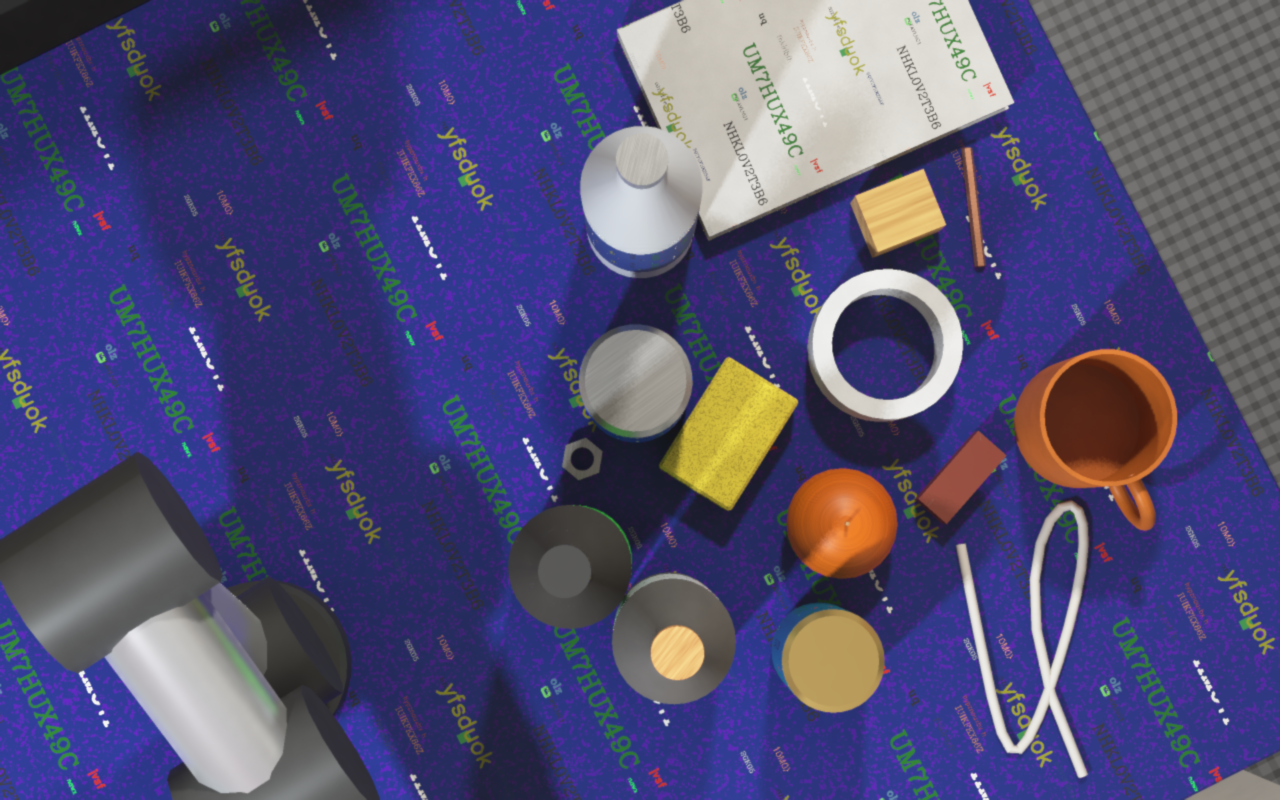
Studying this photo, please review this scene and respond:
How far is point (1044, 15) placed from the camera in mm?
2360

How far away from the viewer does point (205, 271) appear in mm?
1636

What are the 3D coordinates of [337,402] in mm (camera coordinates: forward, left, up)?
(1632, 211, -2)

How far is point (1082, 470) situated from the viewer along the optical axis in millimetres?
1627

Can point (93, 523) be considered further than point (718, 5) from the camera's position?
No

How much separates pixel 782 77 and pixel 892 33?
0.269ft

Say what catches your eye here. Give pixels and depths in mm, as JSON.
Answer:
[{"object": "block", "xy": [897, 213], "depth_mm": 1601}]

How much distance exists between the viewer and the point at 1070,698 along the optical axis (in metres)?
1.624

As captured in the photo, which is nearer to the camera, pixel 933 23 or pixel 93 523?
pixel 93 523

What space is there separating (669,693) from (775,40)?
1.565 ft

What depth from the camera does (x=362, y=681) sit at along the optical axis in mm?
1623

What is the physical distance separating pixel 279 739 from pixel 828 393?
17.69 inches

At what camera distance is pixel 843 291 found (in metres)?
1.589

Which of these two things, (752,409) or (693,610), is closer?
(693,610)

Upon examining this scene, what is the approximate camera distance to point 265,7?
1645 millimetres

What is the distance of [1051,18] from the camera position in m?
2.360

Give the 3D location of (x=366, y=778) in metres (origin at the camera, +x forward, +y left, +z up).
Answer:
(1.458, 0.170, -0.235)

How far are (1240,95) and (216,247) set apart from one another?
1.169 meters
